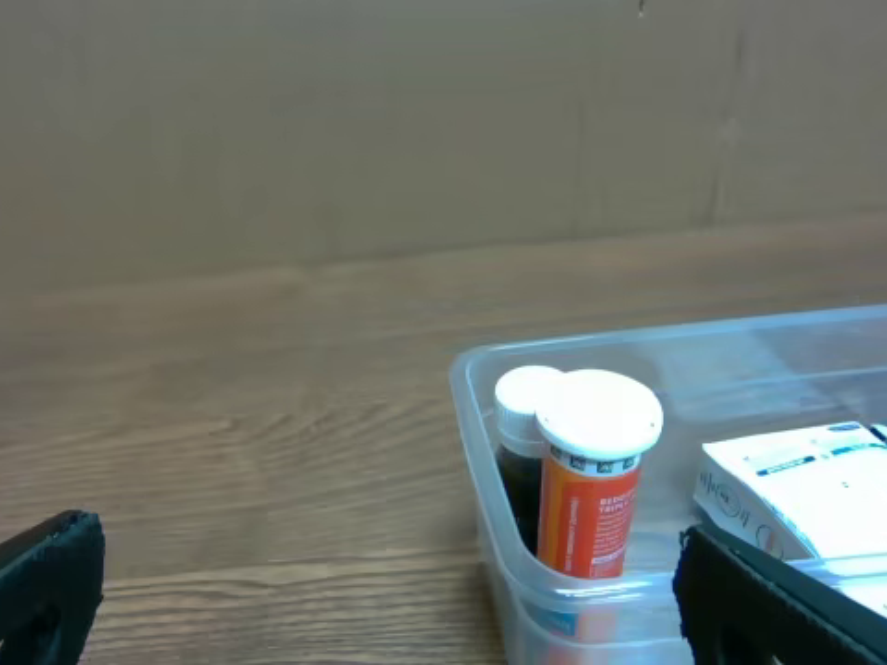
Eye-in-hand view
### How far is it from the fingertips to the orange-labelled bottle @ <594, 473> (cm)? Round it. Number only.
8

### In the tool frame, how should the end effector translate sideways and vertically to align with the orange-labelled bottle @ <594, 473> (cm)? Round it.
right 5 / down 3

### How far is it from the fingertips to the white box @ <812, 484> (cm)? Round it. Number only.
25

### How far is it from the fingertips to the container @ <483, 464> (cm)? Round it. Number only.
12

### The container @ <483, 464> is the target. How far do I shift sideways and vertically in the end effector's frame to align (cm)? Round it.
right 3 / down 6

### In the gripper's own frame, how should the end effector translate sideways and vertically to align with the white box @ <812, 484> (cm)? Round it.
right 18 / down 10

